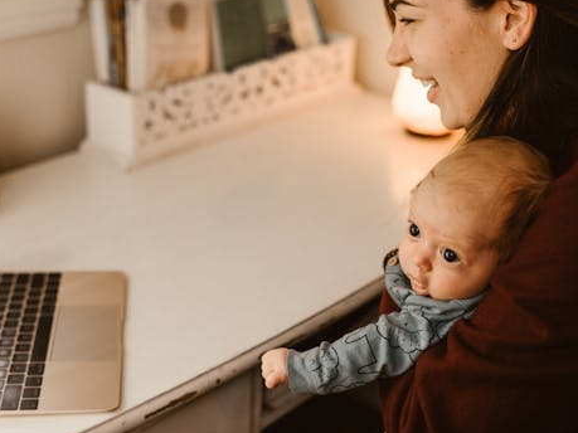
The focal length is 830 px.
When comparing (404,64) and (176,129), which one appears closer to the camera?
(404,64)

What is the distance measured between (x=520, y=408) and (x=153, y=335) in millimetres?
494

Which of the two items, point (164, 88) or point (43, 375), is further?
point (164, 88)

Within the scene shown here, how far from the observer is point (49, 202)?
4.69 feet

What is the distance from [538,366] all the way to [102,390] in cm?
50

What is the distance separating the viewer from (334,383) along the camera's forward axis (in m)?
1.02

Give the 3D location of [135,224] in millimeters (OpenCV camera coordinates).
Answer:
(-256, 14, 1370)

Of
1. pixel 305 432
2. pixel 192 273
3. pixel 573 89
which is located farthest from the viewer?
pixel 305 432

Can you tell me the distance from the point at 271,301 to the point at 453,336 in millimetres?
348

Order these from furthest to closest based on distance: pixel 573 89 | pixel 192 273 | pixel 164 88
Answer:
1. pixel 164 88
2. pixel 192 273
3. pixel 573 89

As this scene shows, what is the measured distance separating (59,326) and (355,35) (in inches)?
47.7

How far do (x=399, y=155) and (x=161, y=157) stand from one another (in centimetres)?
48

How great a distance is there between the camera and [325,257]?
1310 millimetres

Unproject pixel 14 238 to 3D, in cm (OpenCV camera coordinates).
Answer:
(-44, 4, 131)

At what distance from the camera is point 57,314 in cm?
113

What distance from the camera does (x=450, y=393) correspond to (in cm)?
89

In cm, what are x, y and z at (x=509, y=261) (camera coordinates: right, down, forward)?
(23, 5, 89)

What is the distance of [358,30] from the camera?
6.67 ft

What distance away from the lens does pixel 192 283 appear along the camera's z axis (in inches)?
48.3

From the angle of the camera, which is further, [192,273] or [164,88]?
[164,88]

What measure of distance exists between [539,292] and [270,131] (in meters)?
1.02

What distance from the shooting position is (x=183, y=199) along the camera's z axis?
4.79ft

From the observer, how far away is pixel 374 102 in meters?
1.96
